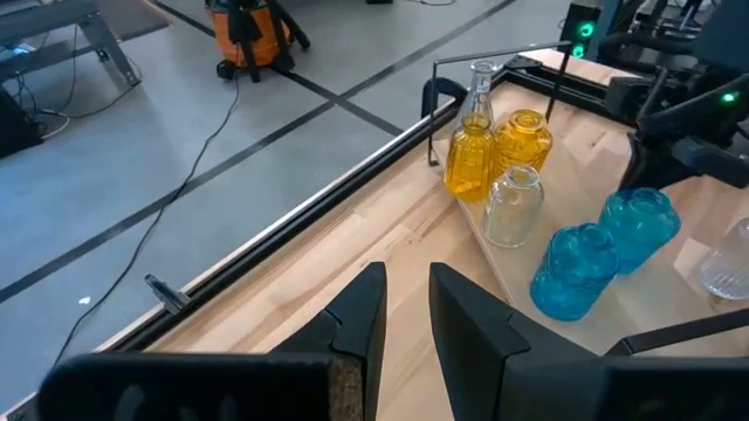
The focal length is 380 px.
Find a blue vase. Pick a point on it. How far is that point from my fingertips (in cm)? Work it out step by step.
Where the fingertips would meet: at (412, 279), depth: about 11.0 cm
Blue vase: at (576, 273), depth: about 34.2 cm
Ahead = object depth - fingertip depth = 34.2 - 11.0 = 23.2 cm
Right of the fingertips: about 17.1 cm
Down from the fingertips: about 3.5 cm
Total distance = sqrt(ahead^2 + right^2 + down^2) = sqrt(23.2^2 + 17.1^2 + 3.5^2) = 29.0 cm
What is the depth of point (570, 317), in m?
0.389
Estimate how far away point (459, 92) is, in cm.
72.5
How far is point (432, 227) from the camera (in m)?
0.548
